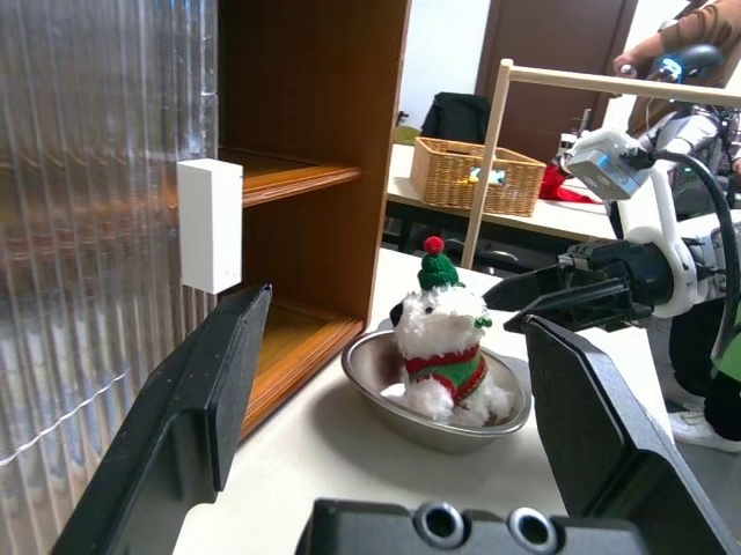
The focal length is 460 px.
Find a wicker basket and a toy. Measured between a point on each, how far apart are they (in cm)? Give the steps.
Wicker basket: at (444, 164), depth ≈ 112.2 cm
Toy: at (441, 320), depth ≈ 32.8 cm
Gap across the image ≈ 34.0 cm
Depth gap = 112.2 − 32.8 = 79.4 cm
Straight-line distance = √(gap across the image² + depth gap²) = √(34.0² + 79.4²) = 86.4 cm
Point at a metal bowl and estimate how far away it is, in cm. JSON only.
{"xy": [372, 359], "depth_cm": 40.5}
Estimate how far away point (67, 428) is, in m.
0.188
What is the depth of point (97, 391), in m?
0.198
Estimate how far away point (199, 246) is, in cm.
21.3
